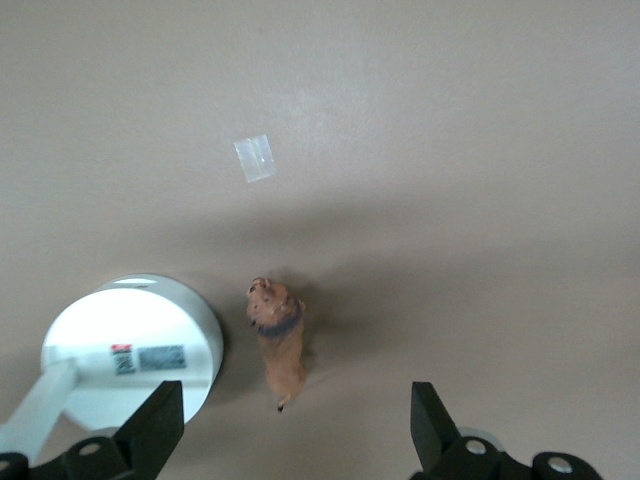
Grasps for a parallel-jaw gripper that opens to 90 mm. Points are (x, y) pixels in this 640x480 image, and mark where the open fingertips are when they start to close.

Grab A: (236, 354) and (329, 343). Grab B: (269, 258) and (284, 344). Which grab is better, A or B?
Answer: A

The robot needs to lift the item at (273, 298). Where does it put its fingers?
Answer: [[245, 343], [321, 331]]

